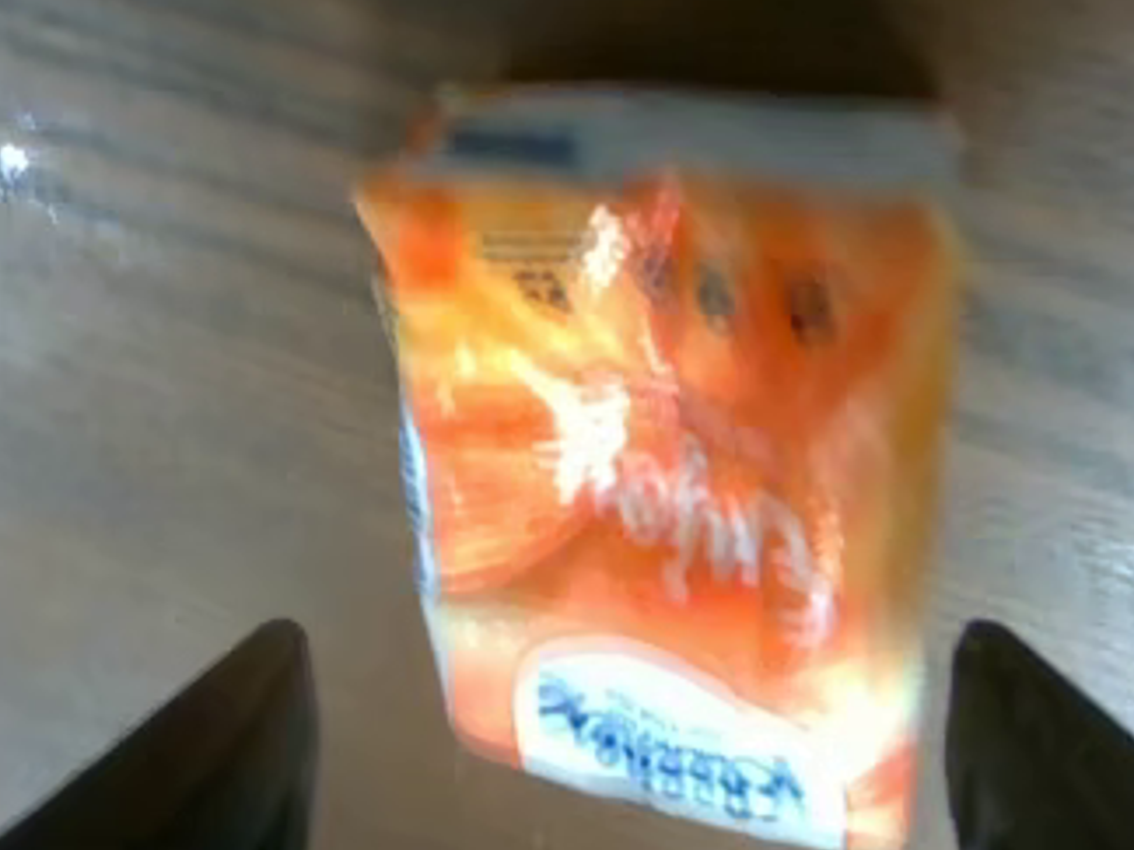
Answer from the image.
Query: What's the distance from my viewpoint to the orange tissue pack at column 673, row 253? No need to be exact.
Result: Roughly 0.09 m.
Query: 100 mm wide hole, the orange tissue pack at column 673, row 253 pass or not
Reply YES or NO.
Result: YES.
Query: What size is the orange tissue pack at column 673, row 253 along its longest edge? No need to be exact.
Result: Roughly 0.07 m.
